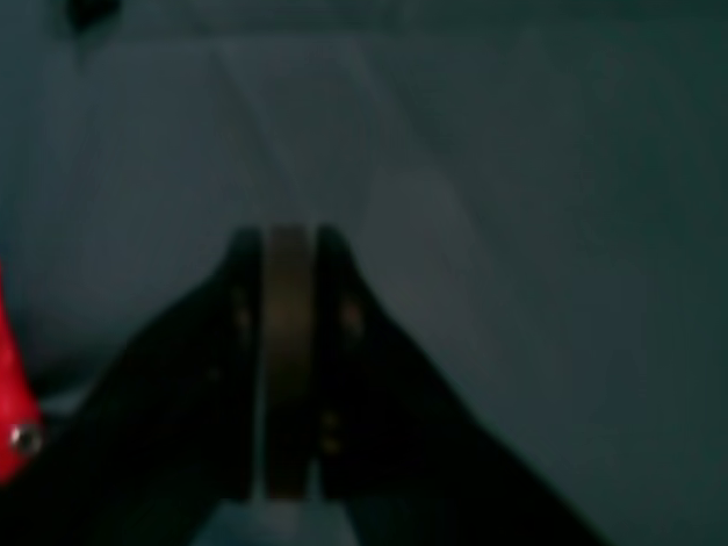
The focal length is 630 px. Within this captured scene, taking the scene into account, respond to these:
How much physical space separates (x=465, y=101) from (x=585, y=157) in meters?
0.031

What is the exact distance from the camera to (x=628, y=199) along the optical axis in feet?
0.510

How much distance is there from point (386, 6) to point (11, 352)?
15.0 cm

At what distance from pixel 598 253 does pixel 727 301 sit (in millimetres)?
29

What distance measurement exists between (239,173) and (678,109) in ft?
0.352

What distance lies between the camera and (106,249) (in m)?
0.188

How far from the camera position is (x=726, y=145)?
150 millimetres

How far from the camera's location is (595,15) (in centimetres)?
15.5

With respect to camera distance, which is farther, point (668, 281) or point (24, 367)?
point (24, 367)

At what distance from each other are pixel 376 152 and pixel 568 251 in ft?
0.175

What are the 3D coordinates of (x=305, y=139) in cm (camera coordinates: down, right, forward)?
(-3.5, -1.6, 17.3)

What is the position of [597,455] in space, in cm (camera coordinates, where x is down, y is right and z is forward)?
(4.5, 5.7, 16.0)

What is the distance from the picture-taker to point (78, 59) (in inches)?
7.39

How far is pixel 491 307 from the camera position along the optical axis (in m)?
0.164

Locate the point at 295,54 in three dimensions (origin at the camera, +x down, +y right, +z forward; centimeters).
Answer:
(-5.8, -1.9, 17.2)

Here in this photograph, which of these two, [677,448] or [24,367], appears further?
[24,367]

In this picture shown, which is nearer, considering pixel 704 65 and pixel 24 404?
pixel 704 65

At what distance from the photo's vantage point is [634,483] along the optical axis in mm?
158

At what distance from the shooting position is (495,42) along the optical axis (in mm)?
161

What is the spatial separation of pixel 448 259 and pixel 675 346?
0.183ft

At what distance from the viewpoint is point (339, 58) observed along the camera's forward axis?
6.67 inches
